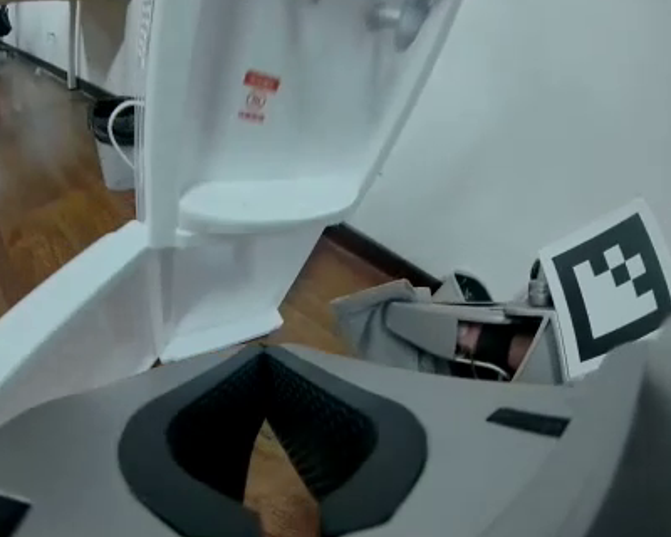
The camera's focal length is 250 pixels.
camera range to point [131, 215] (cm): 63.6
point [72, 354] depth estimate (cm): 15.6
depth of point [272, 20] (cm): 12.7
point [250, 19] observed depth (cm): 11.8
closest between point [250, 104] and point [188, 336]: point [250, 104]
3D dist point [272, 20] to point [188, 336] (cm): 54.8
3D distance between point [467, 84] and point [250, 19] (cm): 72.3
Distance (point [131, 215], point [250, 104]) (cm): 74.4
